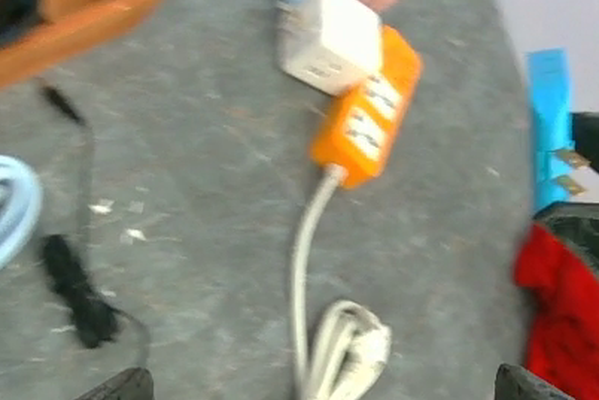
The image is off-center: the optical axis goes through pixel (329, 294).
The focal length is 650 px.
In the camera's frame, with x forward, y left, z up, what is the (x, y, z) position of the orange socket strip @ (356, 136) in mm?
[504, -22, 123]
